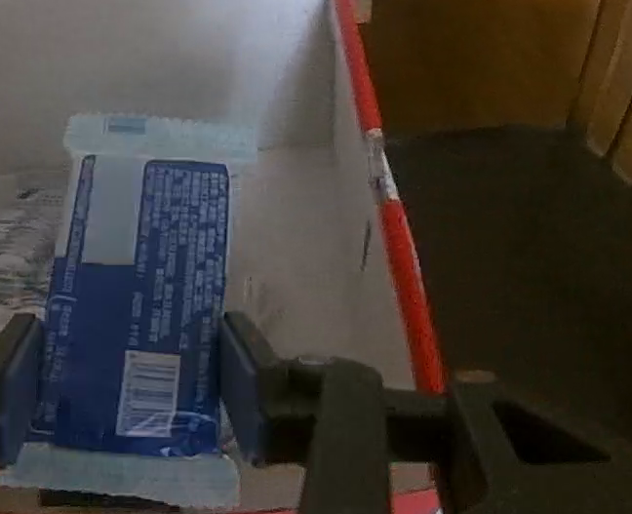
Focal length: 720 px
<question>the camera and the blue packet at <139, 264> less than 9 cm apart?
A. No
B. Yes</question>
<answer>A.</answer>
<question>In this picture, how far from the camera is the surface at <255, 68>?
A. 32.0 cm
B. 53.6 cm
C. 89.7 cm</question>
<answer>A.</answer>
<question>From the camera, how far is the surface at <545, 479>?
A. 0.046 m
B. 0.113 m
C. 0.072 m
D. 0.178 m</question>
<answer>C.</answer>
